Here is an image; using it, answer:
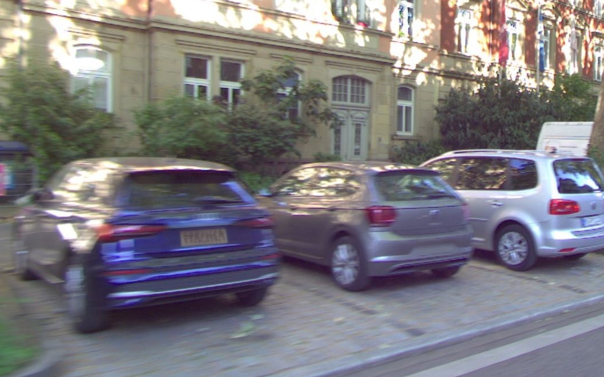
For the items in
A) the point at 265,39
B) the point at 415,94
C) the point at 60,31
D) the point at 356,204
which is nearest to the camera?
the point at 356,204

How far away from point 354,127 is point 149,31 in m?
7.25

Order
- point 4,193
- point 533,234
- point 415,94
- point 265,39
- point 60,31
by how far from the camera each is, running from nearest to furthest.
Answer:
point 533,234 < point 4,193 < point 60,31 < point 265,39 < point 415,94

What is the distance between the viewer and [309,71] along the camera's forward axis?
1843 cm

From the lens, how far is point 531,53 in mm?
25089

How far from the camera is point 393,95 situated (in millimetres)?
21207

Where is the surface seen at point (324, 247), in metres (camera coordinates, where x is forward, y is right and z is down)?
(6.91, 0.29, 0.69)

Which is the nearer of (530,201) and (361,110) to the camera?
(530,201)

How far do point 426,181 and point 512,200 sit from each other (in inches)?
54.1

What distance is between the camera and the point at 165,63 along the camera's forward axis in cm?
1615

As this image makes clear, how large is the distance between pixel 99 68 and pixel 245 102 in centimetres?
418

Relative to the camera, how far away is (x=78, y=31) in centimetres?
1548

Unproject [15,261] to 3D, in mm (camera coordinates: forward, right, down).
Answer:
(7686, -3492, 854)

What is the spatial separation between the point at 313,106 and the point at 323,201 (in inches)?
421

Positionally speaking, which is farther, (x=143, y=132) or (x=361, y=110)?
(x=361, y=110)

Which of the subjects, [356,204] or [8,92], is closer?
[356,204]

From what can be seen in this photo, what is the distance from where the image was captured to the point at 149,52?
16.4 meters

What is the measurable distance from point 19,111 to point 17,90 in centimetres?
67

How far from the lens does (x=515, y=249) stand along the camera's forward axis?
24.9 feet

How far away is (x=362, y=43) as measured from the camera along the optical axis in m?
19.5

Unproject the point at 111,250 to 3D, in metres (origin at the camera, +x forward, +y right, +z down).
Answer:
(4.72, -1.46, 0.46)

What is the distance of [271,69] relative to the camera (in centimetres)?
1769

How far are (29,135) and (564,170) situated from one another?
32.6 feet
